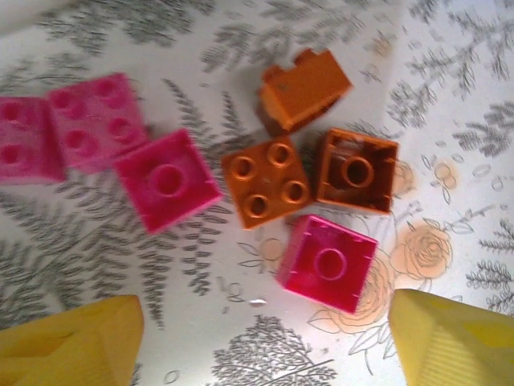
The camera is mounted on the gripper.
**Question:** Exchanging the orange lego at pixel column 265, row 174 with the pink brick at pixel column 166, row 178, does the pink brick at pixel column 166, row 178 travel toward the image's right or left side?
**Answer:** right

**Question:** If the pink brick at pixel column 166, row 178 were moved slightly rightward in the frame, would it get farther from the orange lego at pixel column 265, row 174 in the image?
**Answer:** no

